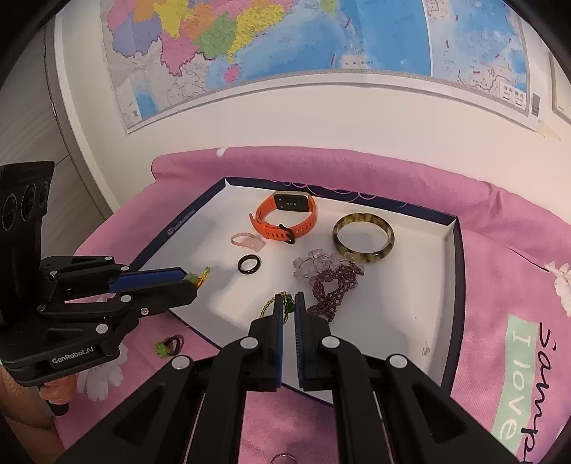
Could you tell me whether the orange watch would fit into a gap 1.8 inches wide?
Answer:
No.
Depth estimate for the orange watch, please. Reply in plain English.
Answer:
The camera depth at the orange watch is 9.4 inches.
